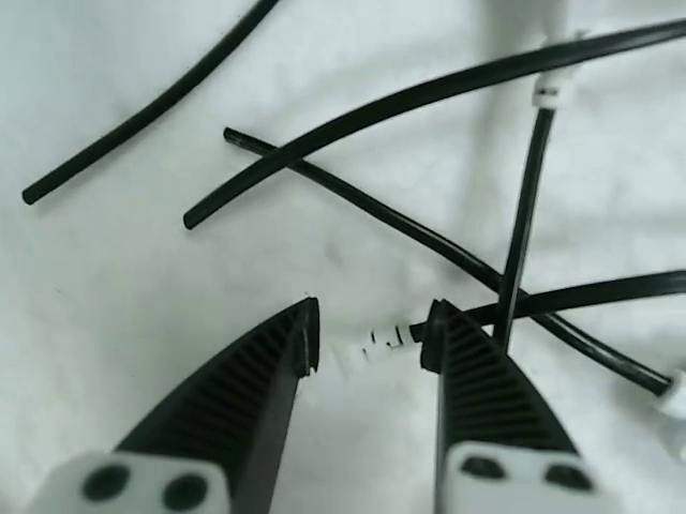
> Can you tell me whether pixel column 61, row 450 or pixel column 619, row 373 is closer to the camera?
pixel column 619, row 373
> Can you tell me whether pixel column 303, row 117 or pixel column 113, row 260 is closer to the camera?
pixel column 303, row 117
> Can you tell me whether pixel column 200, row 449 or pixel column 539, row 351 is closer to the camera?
pixel column 200, row 449
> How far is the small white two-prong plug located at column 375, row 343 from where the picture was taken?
approx. 155 millimeters
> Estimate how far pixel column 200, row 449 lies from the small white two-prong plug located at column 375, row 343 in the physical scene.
approx. 80 millimeters
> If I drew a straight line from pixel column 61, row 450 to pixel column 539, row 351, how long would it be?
approx. 185 millimeters
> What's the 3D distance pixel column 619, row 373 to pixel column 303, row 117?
approx. 114 millimeters
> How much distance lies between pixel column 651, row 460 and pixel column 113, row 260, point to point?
approx. 183 millimeters
